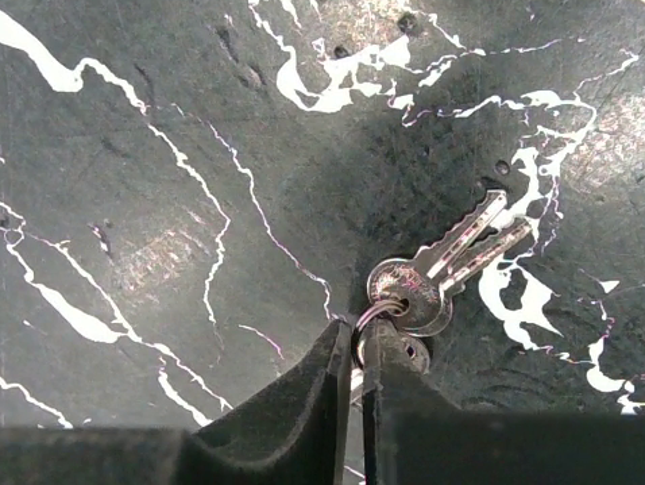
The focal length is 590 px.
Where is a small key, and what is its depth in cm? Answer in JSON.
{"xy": [420, 281], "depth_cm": 14.9}
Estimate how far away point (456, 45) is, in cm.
12.5
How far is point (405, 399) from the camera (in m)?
0.09
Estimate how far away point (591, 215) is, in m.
0.14
